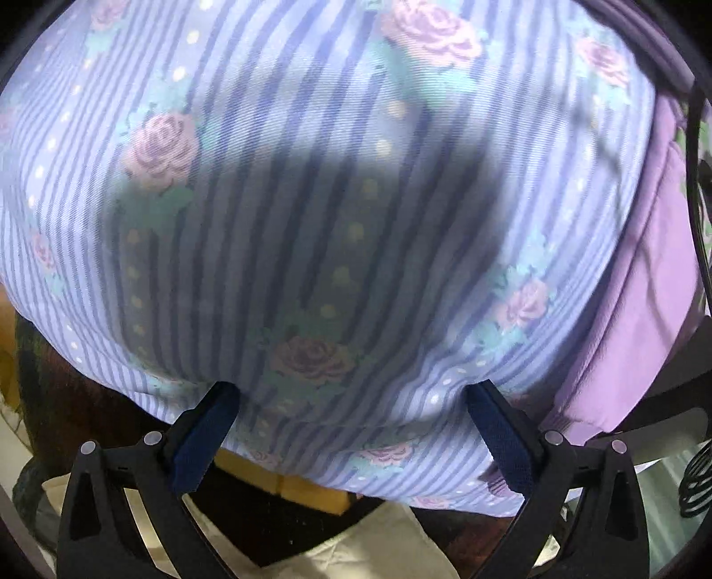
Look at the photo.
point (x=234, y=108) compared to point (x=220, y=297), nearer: Point (x=234, y=108)
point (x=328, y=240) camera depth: 7.0 cm
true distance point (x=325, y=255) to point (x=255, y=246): 2.0 cm
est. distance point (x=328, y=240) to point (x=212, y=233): 3.4 cm
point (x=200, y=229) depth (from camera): 6.9 cm
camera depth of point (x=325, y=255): 7.3 cm
